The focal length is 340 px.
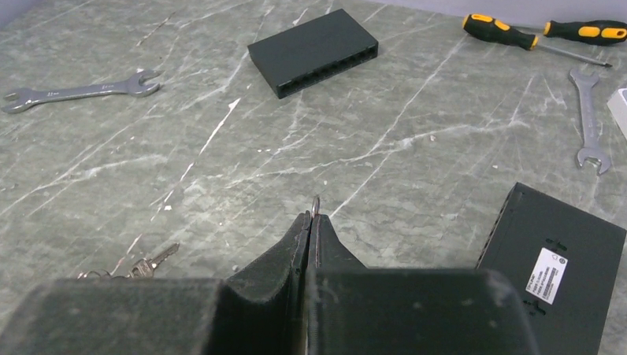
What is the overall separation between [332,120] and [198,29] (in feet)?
1.002

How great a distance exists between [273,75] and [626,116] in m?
0.427

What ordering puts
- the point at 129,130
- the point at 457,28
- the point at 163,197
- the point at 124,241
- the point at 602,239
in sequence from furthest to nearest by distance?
the point at 457,28 → the point at 129,130 → the point at 163,197 → the point at 124,241 → the point at 602,239

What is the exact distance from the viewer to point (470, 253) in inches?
12.80

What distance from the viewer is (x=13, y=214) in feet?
1.328

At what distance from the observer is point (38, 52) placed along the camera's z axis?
577 mm

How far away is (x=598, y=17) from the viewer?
0.452 meters

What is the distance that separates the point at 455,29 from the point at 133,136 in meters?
0.486

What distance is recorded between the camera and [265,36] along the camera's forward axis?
0.543 meters

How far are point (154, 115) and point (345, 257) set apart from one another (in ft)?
1.477

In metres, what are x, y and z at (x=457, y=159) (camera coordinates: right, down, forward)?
(0.165, -0.021, 0.385)

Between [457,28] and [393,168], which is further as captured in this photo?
[457,28]

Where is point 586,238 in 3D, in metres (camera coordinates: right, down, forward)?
(0.247, 0.056, 0.296)

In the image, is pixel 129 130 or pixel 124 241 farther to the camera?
pixel 129 130

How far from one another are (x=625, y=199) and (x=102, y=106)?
65.0 centimetres

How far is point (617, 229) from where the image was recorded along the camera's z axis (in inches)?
11.73

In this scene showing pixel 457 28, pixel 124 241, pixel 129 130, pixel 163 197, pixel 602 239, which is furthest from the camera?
pixel 457 28

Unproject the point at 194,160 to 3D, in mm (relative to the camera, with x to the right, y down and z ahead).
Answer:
(-144, -21, 422)

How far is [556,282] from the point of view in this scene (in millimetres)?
279

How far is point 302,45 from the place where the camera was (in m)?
0.482

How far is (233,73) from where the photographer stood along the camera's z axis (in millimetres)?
501

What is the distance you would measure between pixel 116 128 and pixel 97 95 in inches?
3.22

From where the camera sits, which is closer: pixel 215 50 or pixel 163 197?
pixel 163 197
